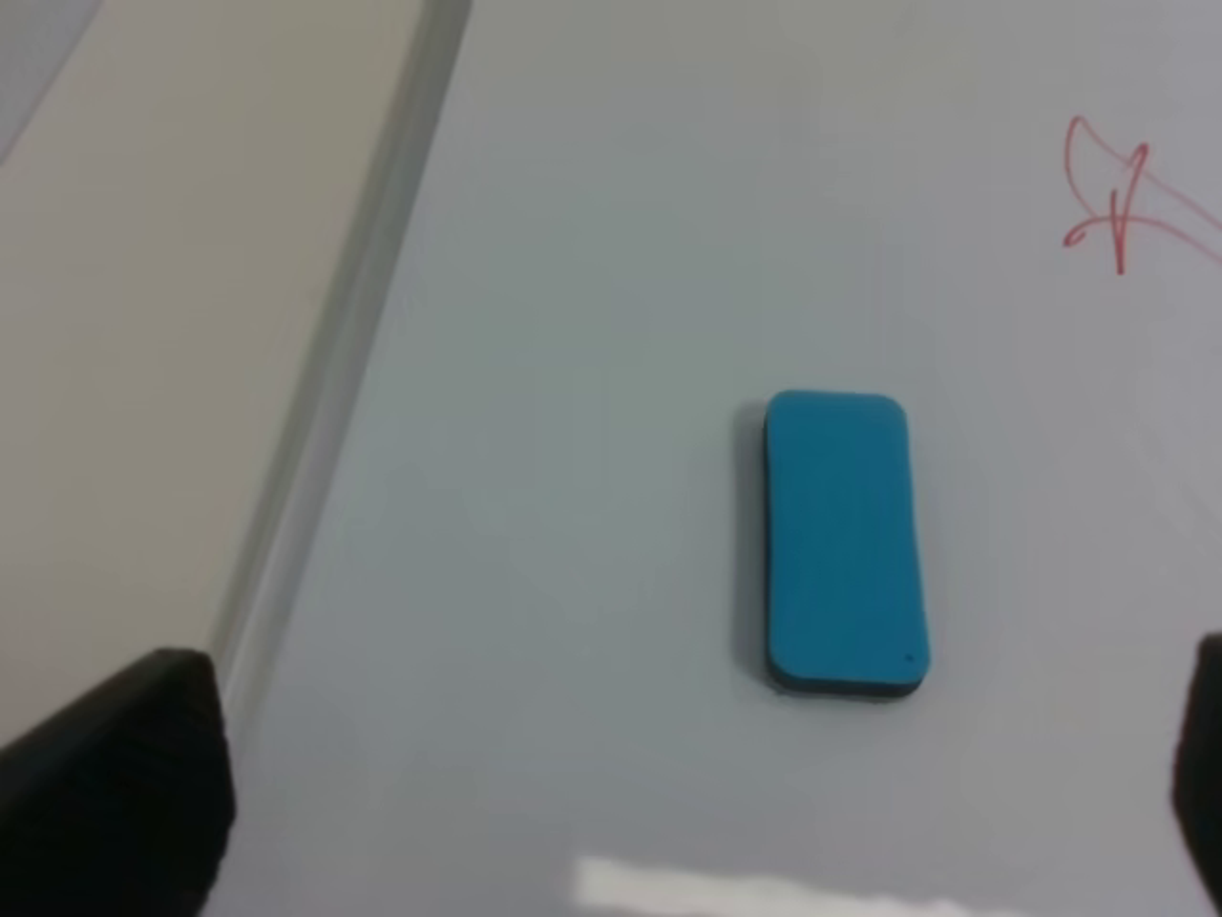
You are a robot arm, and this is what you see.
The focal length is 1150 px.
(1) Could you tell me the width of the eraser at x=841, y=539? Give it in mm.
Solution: About 48 millimeters.
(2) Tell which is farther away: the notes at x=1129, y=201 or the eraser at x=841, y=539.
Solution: The notes.
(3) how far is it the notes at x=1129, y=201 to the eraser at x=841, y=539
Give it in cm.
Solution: About 21.8 centimeters.
